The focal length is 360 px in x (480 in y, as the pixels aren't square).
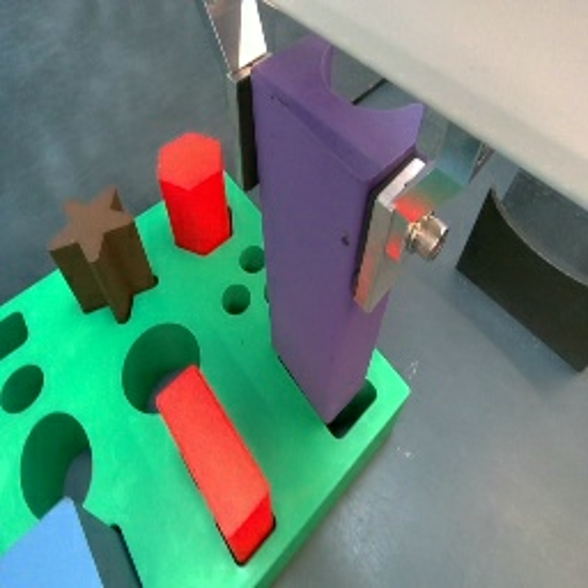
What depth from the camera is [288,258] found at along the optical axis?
17.6 cm

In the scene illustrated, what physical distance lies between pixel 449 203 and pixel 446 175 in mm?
331

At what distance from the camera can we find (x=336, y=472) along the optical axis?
21.4 centimetres

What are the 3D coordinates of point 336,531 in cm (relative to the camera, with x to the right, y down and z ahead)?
(3.4, 12.0, 24.3)

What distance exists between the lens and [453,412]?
283mm

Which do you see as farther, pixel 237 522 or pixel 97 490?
pixel 97 490

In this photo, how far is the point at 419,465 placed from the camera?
26.4cm

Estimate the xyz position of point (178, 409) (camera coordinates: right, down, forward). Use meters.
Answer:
(-0.054, 0.042, 0.177)

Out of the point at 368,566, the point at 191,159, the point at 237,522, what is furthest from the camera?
the point at 191,159

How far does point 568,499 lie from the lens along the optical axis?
0.830 feet

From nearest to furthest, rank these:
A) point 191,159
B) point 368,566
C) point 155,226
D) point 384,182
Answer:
point 384,182
point 368,566
point 191,159
point 155,226

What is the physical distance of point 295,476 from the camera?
0.212 meters

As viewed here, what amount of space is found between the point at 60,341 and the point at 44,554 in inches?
5.22

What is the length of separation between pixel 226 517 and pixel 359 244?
10.5 cm

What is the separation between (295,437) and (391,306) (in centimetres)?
15.1

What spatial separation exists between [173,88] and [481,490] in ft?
1.224

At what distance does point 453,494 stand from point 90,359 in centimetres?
26.5

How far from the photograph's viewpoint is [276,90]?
131mm

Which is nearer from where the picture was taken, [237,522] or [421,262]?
[237,522]

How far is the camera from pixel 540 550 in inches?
9.40

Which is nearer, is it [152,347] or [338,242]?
[338,242]

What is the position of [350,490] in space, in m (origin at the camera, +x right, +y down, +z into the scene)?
(0.045, 0.104, 0.256)

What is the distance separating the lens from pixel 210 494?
0.525 ft
